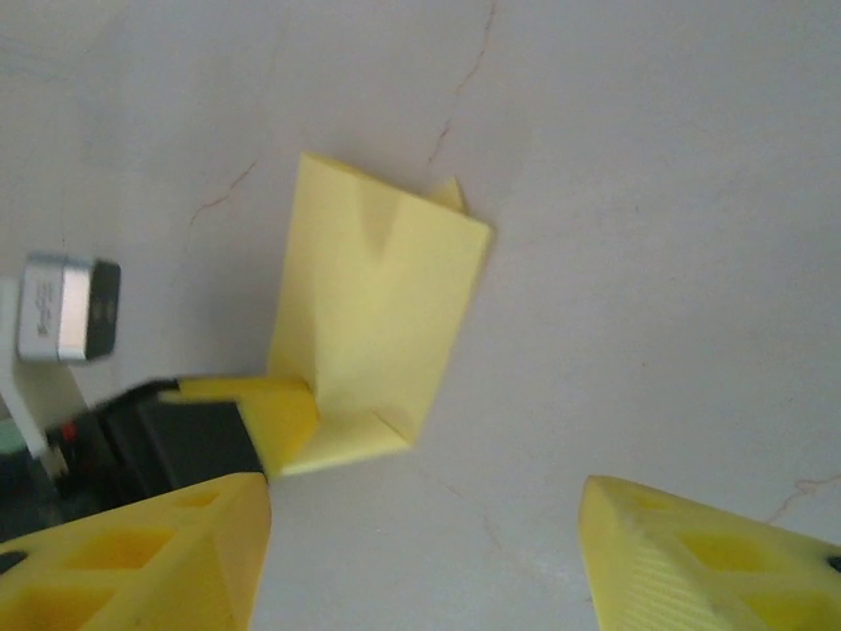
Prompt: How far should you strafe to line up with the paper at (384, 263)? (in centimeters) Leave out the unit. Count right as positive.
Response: -1.8

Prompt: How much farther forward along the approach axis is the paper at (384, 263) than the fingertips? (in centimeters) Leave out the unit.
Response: 14.5

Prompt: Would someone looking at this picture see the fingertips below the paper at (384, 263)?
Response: yes

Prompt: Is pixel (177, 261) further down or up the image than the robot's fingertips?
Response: up

